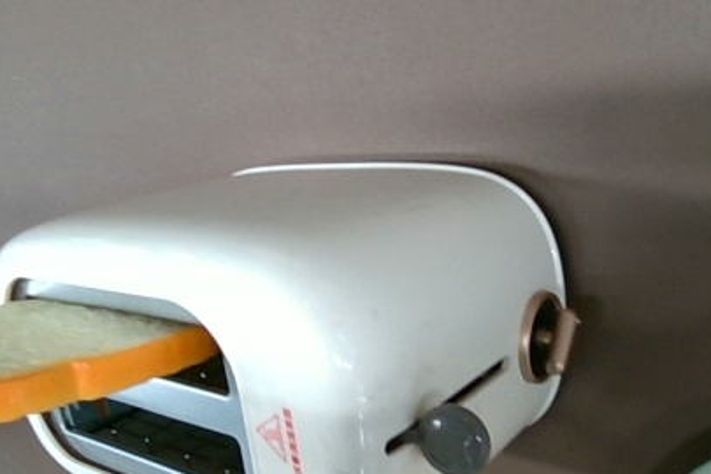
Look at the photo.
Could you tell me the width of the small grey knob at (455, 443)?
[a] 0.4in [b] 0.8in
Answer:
b
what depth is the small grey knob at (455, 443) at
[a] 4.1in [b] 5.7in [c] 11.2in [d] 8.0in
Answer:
d
